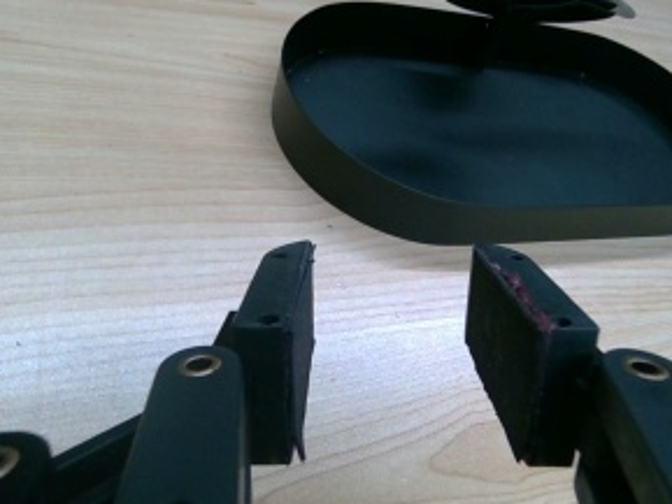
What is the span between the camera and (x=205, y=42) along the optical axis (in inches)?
10.91

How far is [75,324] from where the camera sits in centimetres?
16.9

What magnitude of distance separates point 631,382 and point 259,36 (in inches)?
11.11

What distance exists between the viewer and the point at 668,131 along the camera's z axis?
354 mm

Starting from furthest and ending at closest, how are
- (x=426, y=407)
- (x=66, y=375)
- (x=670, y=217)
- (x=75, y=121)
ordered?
(x=670, y=217) → (x=75, y=121) → (x=426, y=407) → (x=66, y=375)

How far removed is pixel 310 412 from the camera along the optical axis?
6.77 inches

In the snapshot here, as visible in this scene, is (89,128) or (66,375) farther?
(89,128)

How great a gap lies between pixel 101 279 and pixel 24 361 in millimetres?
36

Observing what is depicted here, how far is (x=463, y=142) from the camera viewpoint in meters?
0.281

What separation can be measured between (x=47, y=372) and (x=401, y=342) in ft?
0.402

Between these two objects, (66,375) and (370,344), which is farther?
(370,344)

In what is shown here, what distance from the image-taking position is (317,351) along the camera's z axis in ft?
0.610

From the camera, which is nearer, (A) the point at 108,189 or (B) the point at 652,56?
(A) the point at 108,189

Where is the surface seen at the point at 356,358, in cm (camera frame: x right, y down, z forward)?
(0.8, 4.0, 18.9)

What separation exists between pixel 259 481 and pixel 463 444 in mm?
74

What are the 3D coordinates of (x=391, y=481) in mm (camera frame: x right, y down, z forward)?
(18, 76, 165)

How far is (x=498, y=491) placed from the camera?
0.566 feet

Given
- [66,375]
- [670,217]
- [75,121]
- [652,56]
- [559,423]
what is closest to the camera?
[559,423]

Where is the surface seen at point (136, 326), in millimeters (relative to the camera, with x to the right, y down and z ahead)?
(-69, 26, 174)

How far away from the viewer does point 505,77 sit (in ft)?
1.108

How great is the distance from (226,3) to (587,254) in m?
0.251

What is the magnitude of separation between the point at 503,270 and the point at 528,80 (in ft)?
0.981

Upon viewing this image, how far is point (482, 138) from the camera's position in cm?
28.7
